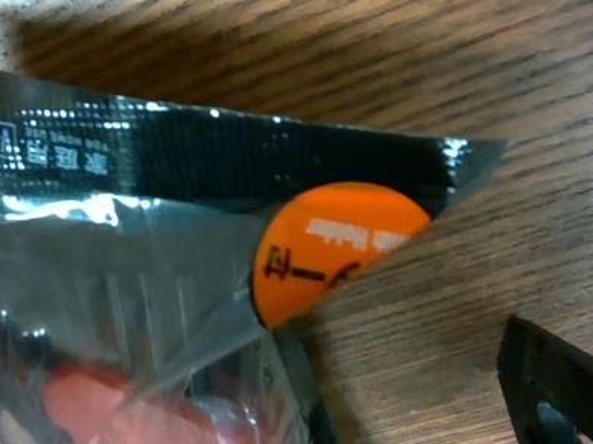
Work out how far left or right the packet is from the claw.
Approximately 15 mm left.
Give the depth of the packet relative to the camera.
The depth is 59 mm.
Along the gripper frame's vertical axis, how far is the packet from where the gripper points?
40 mm up.
